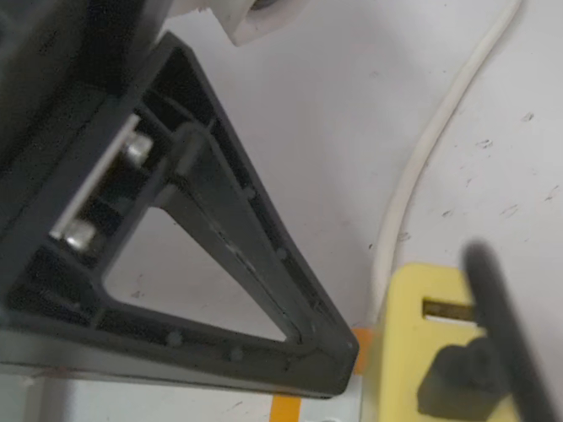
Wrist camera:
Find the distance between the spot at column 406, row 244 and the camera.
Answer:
Estimated at 0.221 m.
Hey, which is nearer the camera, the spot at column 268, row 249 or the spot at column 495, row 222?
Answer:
The spot at column 268, row 249 is closest.
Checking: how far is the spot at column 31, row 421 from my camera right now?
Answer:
That's 0.164 m.
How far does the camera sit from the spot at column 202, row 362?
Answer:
0.123 m, roughly.
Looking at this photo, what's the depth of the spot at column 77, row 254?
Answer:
About 0.113 m from the camera.
